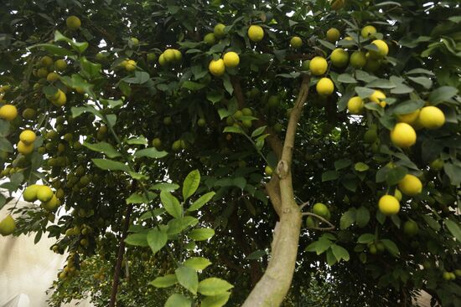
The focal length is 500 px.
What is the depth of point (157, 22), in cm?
215.4
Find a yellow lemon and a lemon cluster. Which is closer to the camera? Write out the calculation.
Yellow lemon: pixel (432, 117), depth ≈ 130.4 cm
Lemon cluster: pixel (42, 196), depth ≈ 157.3 cm
Depths: 130.4 < 157.3
Closer to the camera: yellow lemon
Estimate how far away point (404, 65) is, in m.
1.549
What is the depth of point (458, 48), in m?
1.444
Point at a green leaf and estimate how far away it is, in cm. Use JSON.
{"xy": [102, 149], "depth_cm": 122.2}
